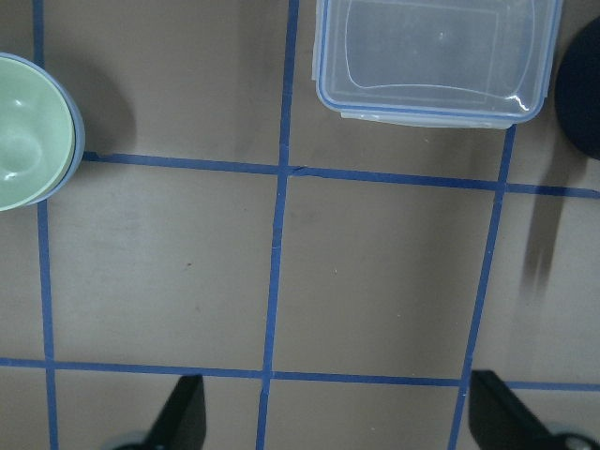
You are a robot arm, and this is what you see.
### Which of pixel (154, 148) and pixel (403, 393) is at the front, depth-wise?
Pixel (154, 148) is closer.

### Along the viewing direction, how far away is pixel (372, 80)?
Close to 0.386 m.

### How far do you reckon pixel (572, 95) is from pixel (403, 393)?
Roughly 0.379 m.

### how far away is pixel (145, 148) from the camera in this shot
It's about 0.448 m away.

